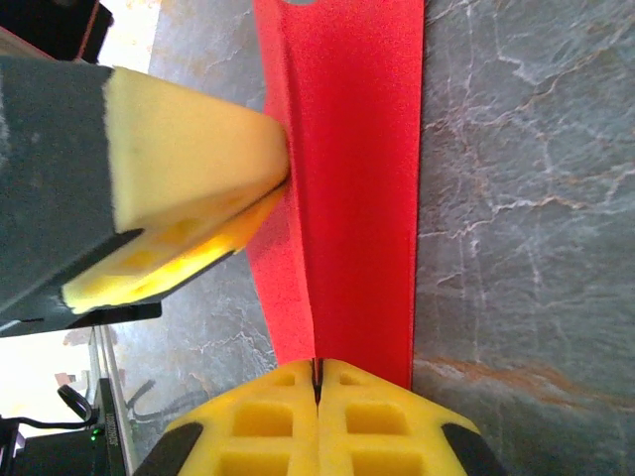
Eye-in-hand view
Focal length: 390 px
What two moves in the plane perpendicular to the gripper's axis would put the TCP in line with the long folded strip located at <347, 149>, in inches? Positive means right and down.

(0.3, -1.8)

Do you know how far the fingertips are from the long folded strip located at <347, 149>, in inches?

2.4

